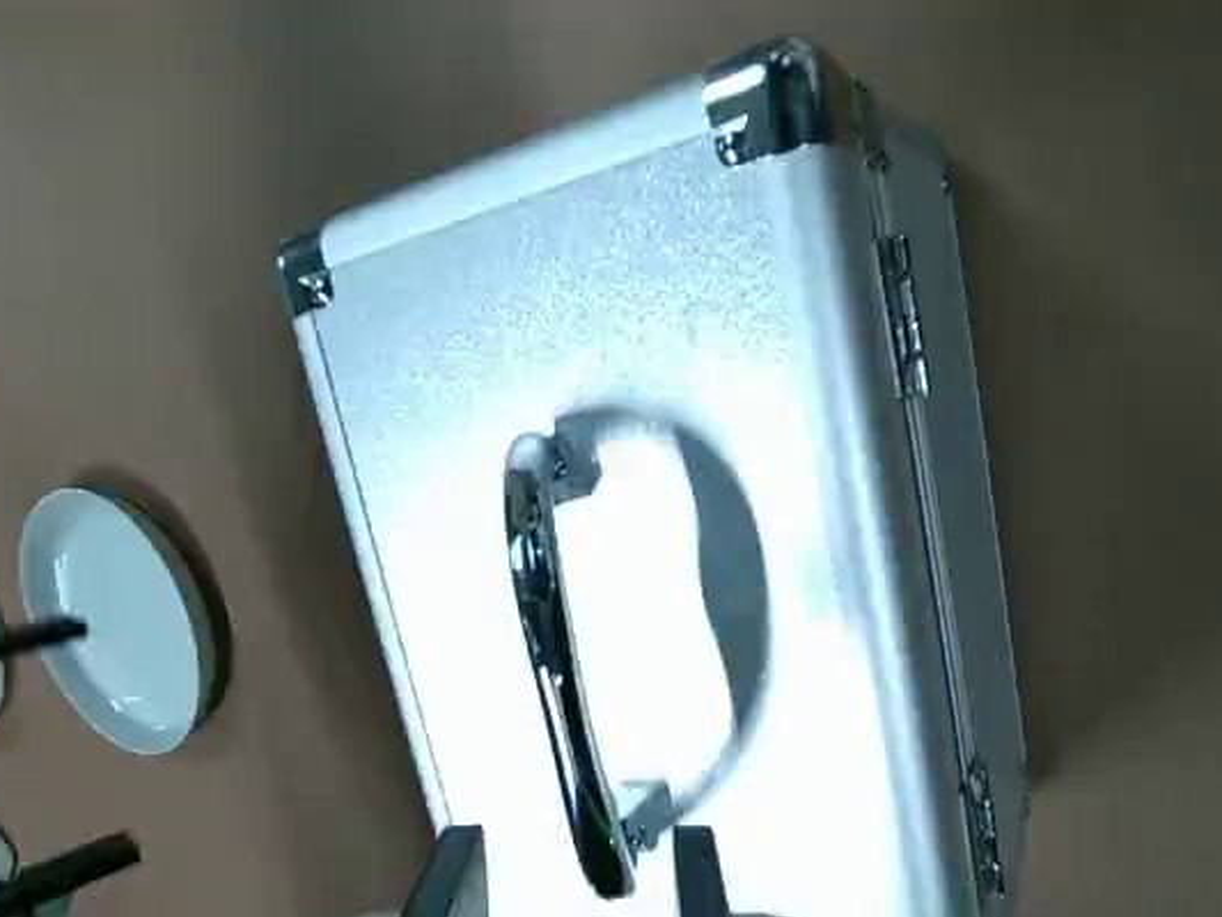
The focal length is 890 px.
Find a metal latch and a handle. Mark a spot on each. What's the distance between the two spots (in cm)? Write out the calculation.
Metal latch: pixel (895, 253), depth ~ 19.9 cm
Handle: pixel (549, 471), depth ~ 20.0 cm
Gap across the image ~ 9.2 cm
Depth gap = 20.0 - 19.9 = 0.1 cm
Total distance = sqrt(gap across the image**2 + depth gap**2) = sqrt(9.2**2 + 0.1**2) = 9.2 cm
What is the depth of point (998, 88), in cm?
28.7
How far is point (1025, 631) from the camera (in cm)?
32.7
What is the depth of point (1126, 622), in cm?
31.0
